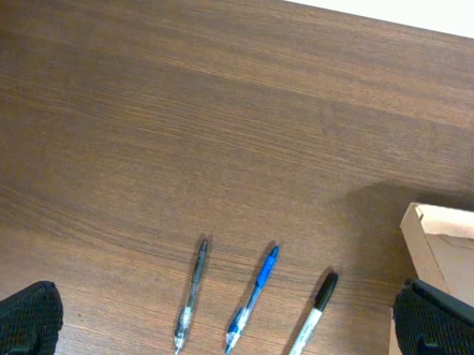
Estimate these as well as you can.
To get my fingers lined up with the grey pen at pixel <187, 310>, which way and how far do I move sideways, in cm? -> 5.7 centimeters to the left
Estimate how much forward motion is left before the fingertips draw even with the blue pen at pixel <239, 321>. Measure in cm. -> roughly 23.7 centimeters
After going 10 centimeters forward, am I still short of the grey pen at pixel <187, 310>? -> yes
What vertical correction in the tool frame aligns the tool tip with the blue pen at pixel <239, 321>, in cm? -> 28.0 centimeters down
